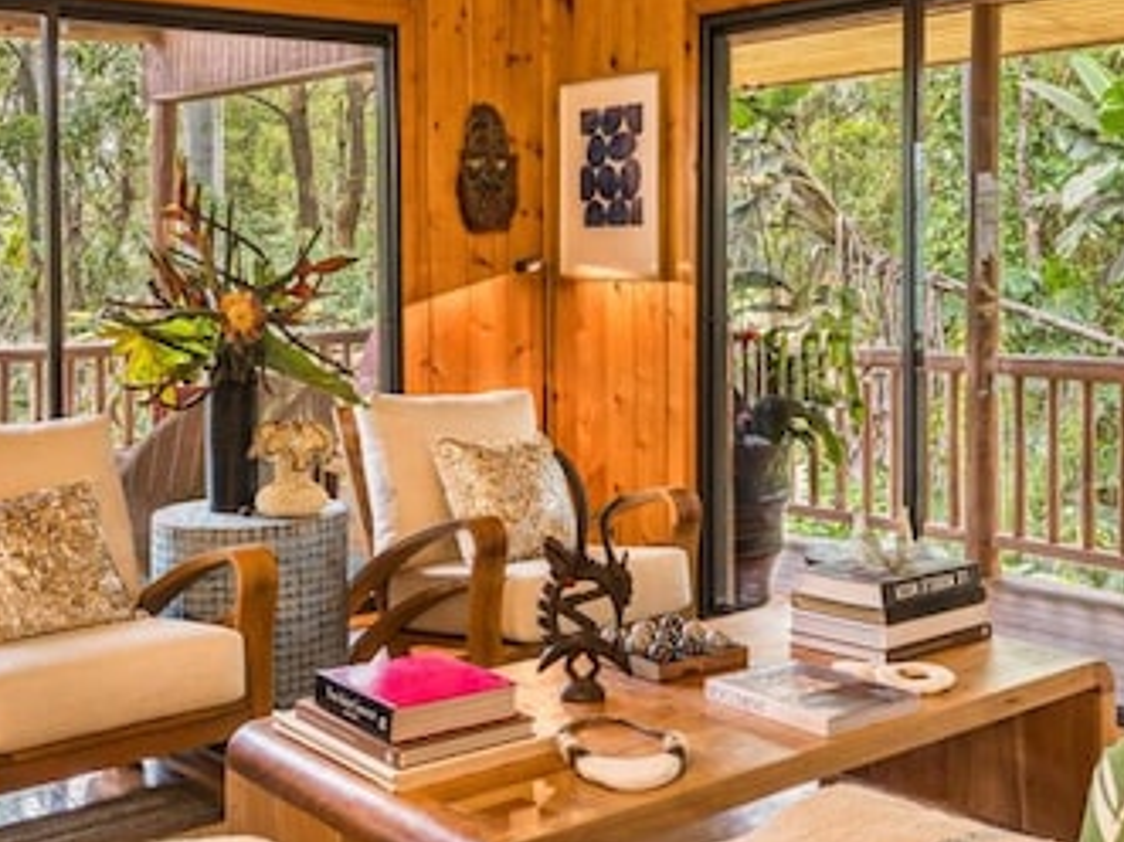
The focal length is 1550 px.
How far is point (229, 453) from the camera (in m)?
4.305
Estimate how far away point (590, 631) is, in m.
2.791
